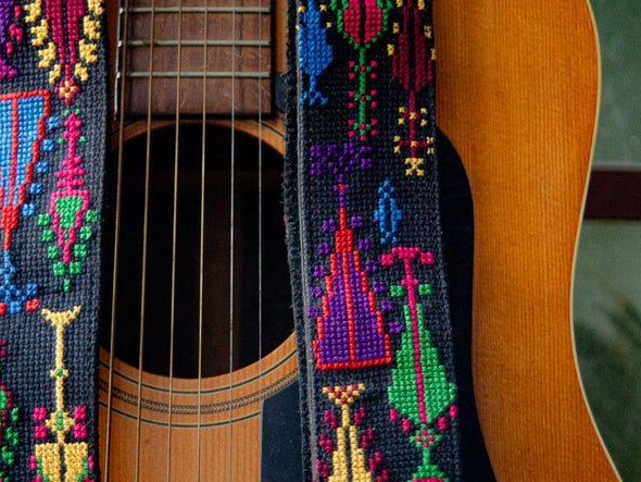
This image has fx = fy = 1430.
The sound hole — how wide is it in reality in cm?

~9.9 centimeters

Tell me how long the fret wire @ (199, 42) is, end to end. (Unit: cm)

~5.6 centimeters

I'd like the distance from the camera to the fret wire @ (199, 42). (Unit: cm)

~52.6 centimeters

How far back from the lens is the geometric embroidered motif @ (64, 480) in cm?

~47.9 centimeters

